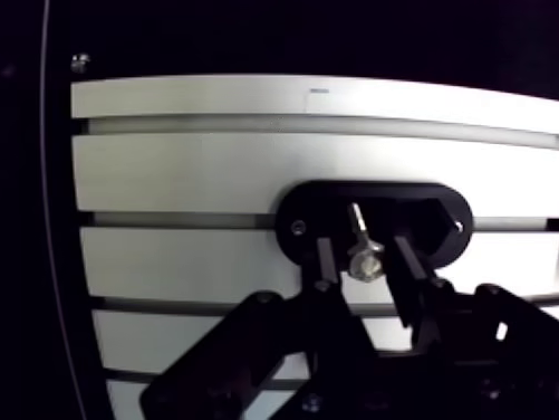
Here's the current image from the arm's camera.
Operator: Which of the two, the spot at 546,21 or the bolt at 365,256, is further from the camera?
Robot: The spot at 546,21
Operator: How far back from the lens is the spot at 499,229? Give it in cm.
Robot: About 22.4 centimetres
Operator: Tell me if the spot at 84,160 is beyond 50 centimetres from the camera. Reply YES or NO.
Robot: NO
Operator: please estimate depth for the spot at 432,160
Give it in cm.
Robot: About 21.2 centimetres
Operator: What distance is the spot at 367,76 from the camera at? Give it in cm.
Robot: About 20.5 centimetres
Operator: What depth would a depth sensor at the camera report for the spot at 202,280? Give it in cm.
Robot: About 22.5 centimetres
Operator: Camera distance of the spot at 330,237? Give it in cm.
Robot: About 20.5 centimetres
